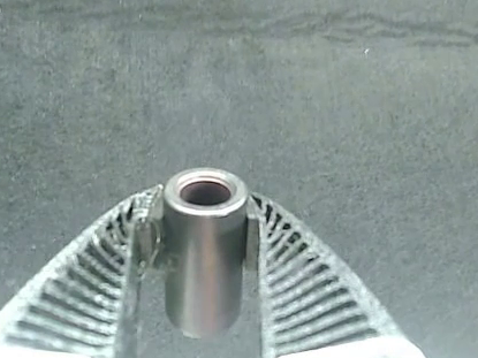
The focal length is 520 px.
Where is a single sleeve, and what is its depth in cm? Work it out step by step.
Position in the image: (203, 277)
Endpoints: (194, 337), (209, 168)
Size in pixels = √((209 − 194)² + (337 − 168)²) = 170 px
Actual size ≈ 4.4 cm
Depth = focal length × actual size / size in pixels = 520 × 4.4 / 170 = 13.5 cm
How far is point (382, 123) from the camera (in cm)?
27.3
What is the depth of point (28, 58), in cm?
23.0
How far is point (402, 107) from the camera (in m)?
0.28
